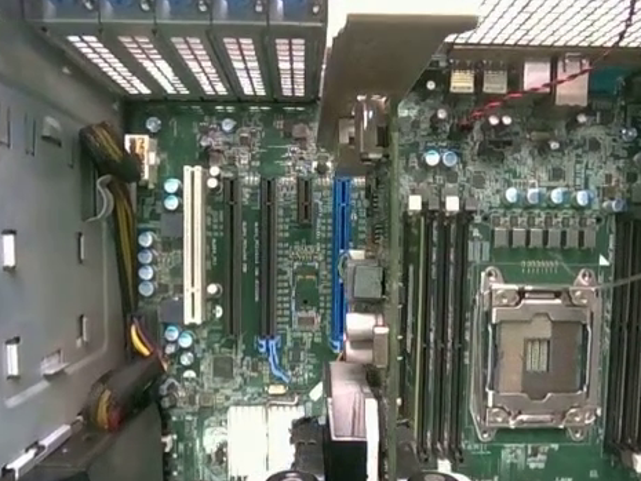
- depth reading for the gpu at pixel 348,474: 12 cm
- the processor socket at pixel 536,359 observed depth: 31 cm
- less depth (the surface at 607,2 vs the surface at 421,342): the surface at 607,2
